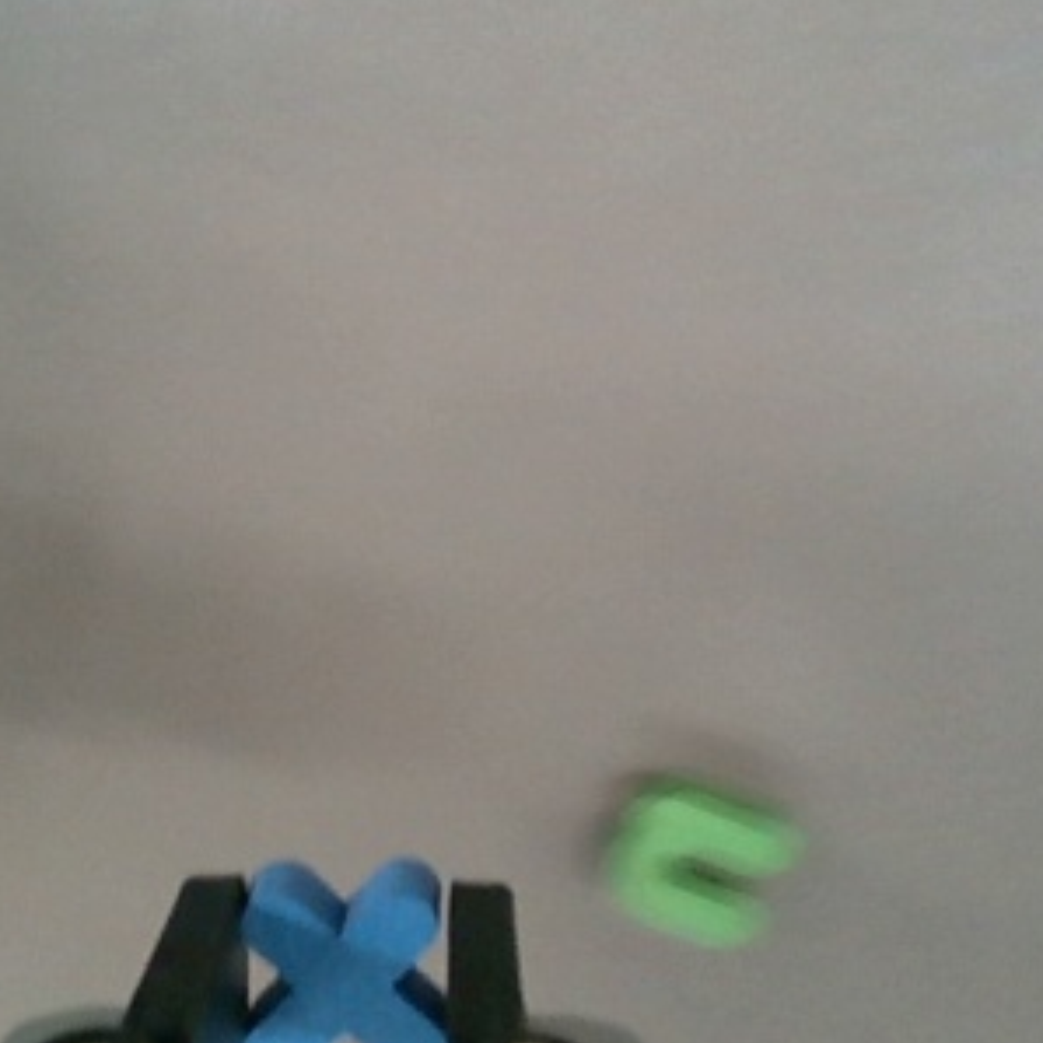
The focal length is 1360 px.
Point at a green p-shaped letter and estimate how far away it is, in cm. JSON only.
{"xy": [691, 848], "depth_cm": 22.1}
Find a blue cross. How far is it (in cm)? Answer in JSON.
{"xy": [351, 981], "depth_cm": 14.7}
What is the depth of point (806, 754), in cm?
22.2
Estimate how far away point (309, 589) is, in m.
0.224
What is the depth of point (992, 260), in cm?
20.0
